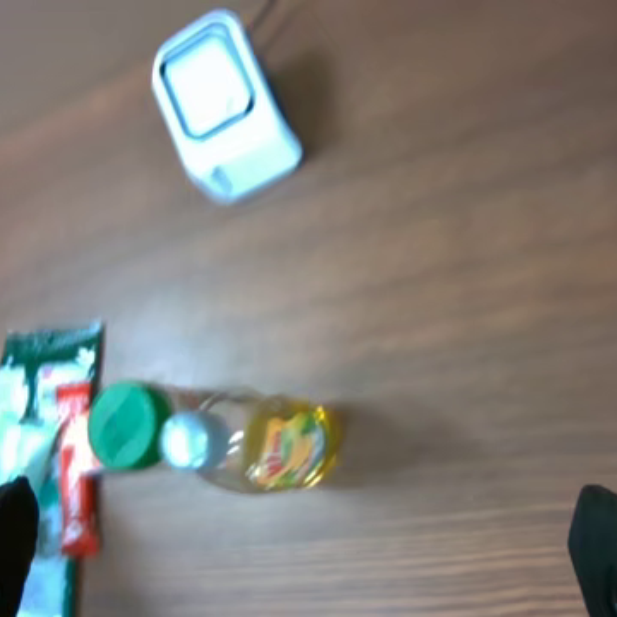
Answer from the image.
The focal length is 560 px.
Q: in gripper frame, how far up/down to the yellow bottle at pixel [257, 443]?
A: 5.2 in down
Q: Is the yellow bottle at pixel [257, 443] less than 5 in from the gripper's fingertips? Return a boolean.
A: False
